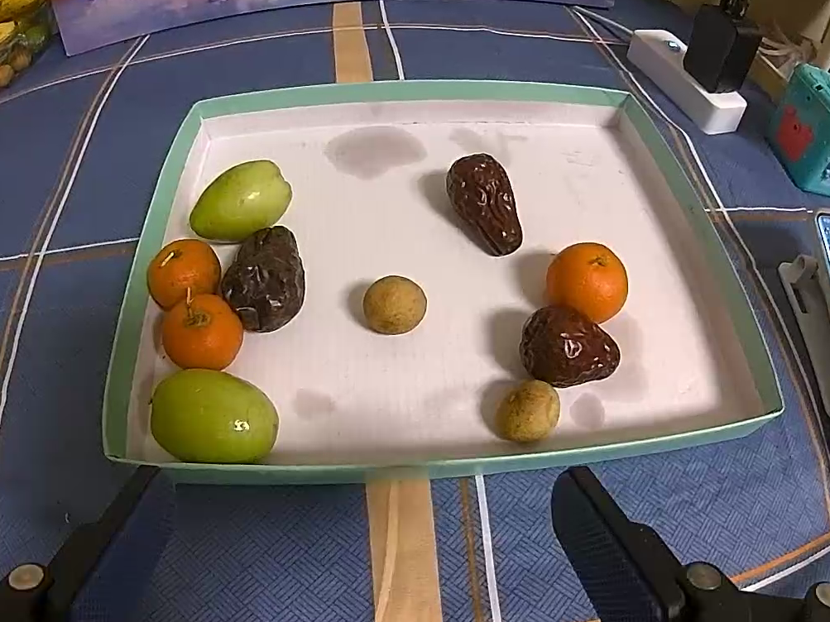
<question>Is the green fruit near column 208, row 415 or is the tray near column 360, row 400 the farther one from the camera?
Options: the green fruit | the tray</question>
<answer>the tray</answer>
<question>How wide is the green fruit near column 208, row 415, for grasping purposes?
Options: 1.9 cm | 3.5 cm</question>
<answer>3.5 cm</answer>
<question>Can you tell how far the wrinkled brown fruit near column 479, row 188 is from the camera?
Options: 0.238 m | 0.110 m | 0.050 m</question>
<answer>0.238 m</answer>
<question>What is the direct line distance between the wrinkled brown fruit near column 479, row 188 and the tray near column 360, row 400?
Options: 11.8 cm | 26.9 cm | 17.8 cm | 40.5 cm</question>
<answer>11.8 cm</answer>
